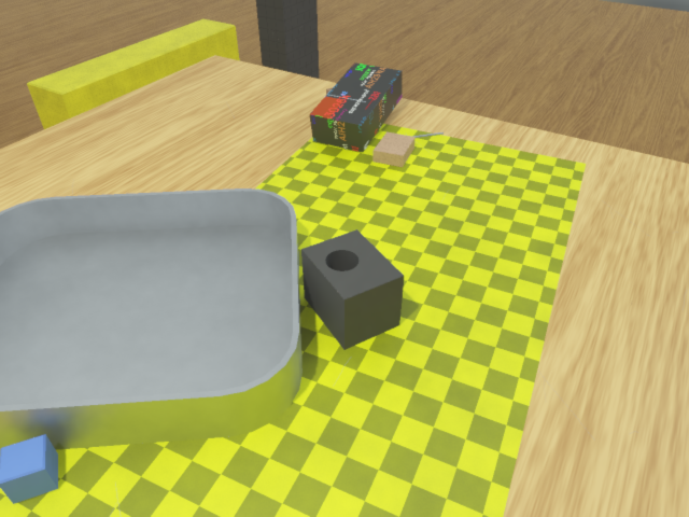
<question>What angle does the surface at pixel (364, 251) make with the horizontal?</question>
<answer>Approximately 0 degrees.</answer>
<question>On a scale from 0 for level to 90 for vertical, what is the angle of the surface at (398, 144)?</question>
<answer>Approximately 0 degrees.</answer>
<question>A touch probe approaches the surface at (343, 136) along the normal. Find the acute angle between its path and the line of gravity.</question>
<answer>Approximately 80 degrees.</answer>
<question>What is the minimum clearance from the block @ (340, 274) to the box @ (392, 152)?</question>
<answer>Approximately 9.1 inches.</answer>
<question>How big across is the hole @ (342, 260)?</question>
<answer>Approximately 1.2 inches.</answer>
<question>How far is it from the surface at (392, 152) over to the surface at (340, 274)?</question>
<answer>Approximately 12.0 inches.</answer>
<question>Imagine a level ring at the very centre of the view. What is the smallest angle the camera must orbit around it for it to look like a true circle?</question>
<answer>Approximately 51 degrees.</answer>
